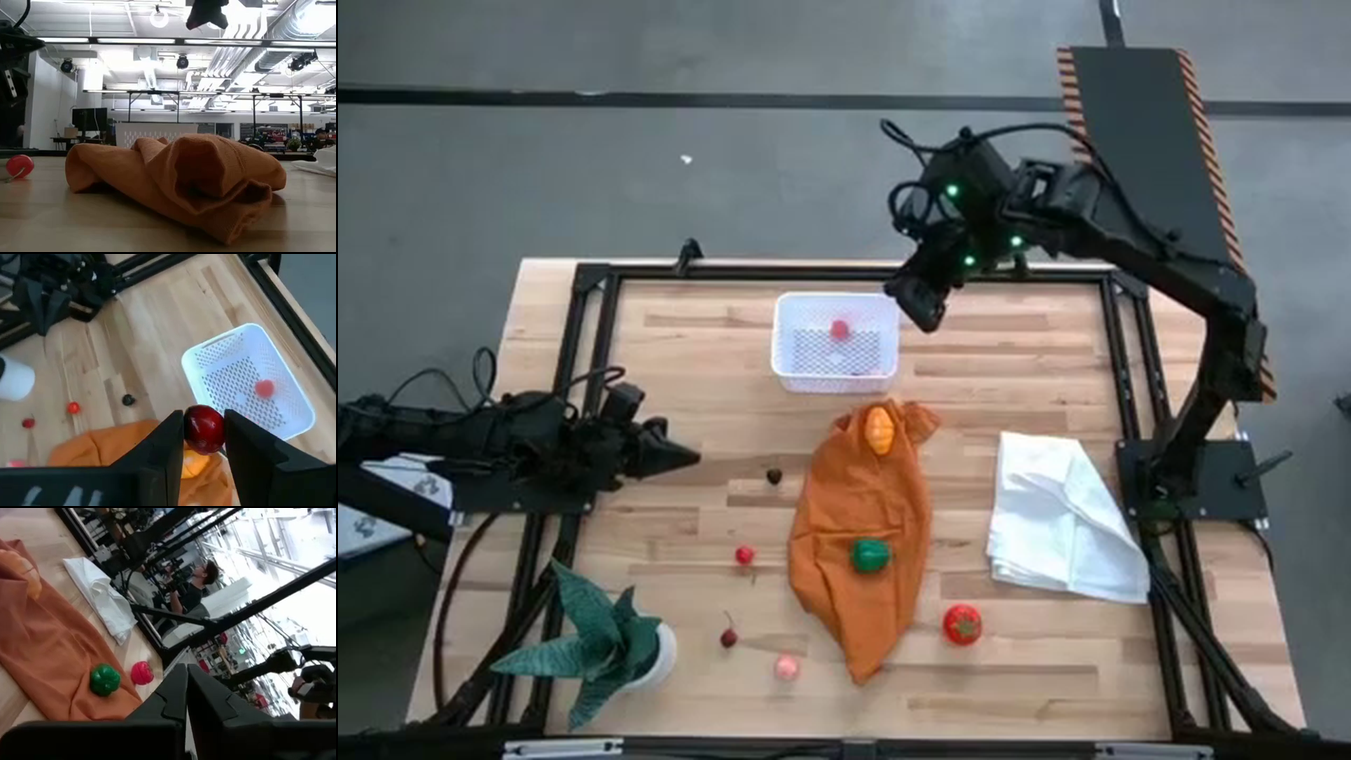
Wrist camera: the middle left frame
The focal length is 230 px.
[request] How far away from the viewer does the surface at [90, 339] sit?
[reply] roughly 57.0 centimetres
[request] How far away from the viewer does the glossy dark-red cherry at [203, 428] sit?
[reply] roughly 9.8 centimetres
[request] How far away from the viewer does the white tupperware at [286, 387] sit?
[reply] roughly 35.9 centimetres
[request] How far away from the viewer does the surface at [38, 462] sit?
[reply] roughly 49.6 centimetres
